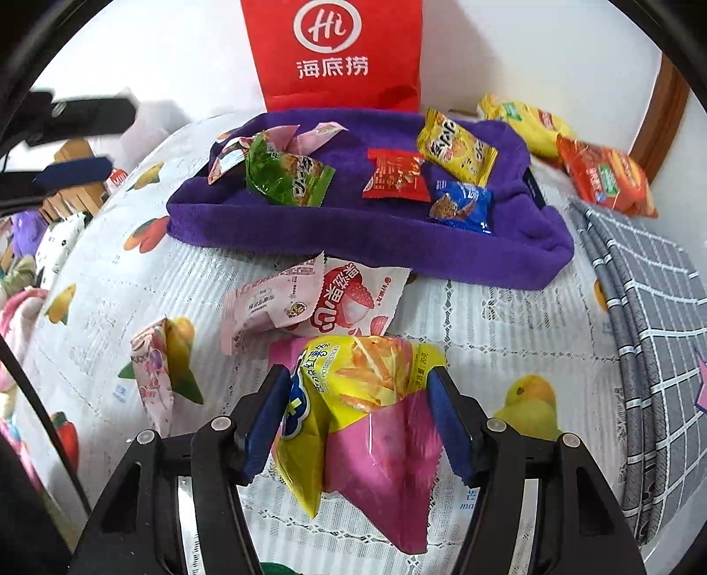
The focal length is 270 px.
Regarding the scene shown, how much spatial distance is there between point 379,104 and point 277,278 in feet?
0.978

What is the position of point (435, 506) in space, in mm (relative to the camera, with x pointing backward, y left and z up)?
(-107, -40, -107)

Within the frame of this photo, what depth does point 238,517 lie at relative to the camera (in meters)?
0.041

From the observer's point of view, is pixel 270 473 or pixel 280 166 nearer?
pixel 270 473

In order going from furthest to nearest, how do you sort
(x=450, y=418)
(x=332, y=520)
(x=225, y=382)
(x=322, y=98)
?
(x=322, y=98)
(x=225, y=382)
(x=332, y=520)
(x=450, y=418)

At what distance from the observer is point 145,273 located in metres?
0.199

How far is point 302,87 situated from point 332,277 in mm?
314

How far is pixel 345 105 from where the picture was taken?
306 mm

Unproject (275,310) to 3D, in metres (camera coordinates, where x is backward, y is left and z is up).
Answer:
(-0.143, 0.045, -0.005)

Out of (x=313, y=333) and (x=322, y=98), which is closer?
(x=313, y=333)

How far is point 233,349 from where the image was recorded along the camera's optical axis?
0.149 meters

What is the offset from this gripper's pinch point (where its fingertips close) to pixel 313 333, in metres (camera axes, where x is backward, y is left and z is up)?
(-0.024, 0.027, 0.018)

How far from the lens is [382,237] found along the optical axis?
0.165 metres

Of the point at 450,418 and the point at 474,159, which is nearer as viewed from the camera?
the point at 450,418

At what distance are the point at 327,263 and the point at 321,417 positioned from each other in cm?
9.6

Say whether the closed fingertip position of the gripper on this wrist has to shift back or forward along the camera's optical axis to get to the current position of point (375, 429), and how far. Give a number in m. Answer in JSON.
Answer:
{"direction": "back", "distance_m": 0.039}

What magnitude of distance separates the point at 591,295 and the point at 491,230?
0.109 meters

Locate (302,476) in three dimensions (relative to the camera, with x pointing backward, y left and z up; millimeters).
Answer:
(-92, 23, -71)

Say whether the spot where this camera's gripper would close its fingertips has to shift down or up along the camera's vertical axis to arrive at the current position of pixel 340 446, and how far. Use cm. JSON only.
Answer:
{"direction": "down", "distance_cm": 2.0}

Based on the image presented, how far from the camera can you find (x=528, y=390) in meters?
0.138

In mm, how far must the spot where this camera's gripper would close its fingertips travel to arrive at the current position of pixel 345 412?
34

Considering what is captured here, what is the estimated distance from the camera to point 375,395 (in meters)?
0.095

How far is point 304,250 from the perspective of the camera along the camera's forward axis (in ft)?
0.568

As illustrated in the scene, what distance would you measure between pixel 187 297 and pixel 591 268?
0.352 meters

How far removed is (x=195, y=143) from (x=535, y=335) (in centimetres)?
53.3

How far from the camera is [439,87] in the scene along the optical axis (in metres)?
0.338

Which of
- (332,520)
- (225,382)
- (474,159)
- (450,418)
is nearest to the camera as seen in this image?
(450,418)
